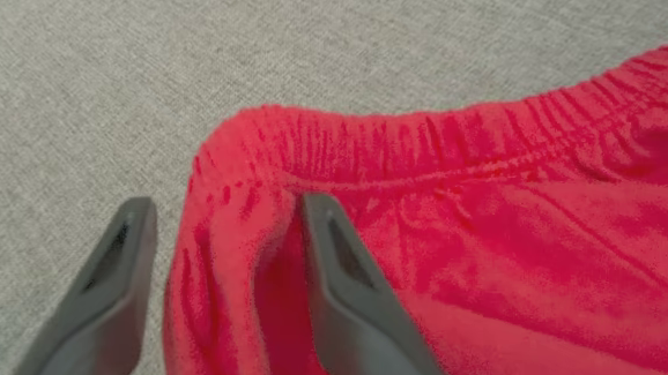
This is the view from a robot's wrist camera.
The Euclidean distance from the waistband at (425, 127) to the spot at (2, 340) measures 13cm.
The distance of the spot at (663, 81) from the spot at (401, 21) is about 7cm.
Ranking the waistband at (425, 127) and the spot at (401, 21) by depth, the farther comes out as the spot at (401, 21).
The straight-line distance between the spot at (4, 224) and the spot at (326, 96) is 11cm.
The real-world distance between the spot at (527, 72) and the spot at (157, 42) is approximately 12cm.
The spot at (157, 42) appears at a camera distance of 20cm.
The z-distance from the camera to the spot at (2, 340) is 15cm.
